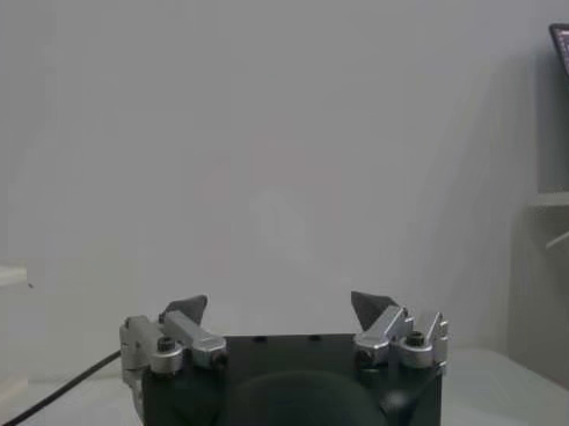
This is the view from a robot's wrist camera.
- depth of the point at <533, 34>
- 59.0 cm
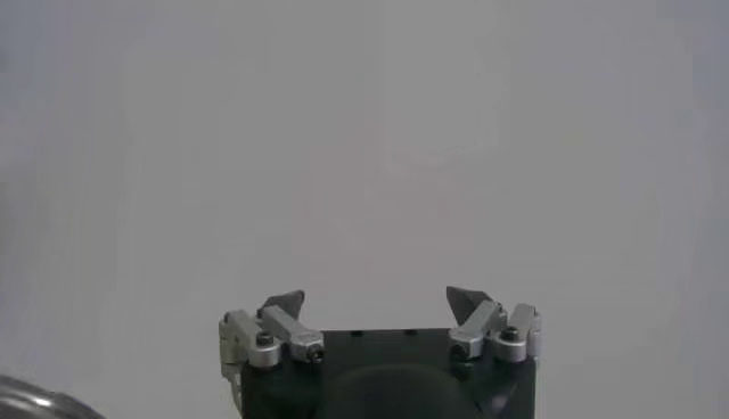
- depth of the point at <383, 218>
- 43.7 cm
